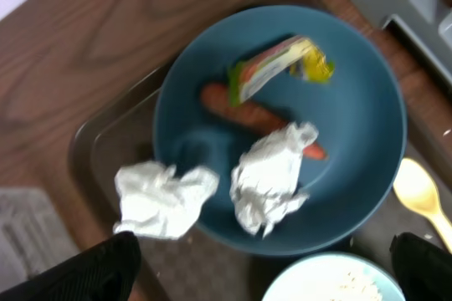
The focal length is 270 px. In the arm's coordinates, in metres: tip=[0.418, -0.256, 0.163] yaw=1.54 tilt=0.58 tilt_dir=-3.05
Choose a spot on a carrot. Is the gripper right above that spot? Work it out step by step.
Carrot: at (249, 115)
Spot straight below the gripper: (275, 210)
Gap right in the image: about -0.024 m
Gap up in the image: about 0.081 m
Image right, in the arm's axes = (cos(yaw), sin(yaw)) = (cos(1.54), sin(1.54)) = (0.031, 1.000)
Image up, in the arm's axes = (-sin(yaw), cos(yaw)) = (-1.000, 0.031)
Move = gap right * image right + gap up * image up = -0.024 * (0.031, 1.000) + 0.081 * (-1.000, 0.031) = (-0.082, -0.021) m
Goal = tip + move = (0.418, -0.256) + (-0.082, -0.021) = (0.336, -0.277) m
Distance to move = sqrt((-0.082)^2 + (-0.021)^2) = 0.085 m
Lined up (within 0.02 m)? 0.085 >= 0.02, so no
